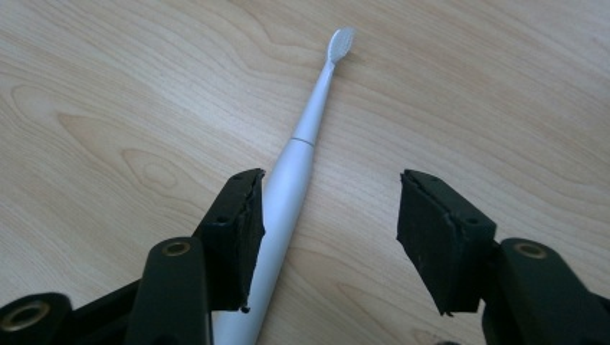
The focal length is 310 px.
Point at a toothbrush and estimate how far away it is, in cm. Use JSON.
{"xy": [236, 325], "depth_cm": 16.9}
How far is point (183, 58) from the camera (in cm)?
22.0
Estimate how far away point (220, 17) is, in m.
0.226
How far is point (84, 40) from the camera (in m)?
0.224
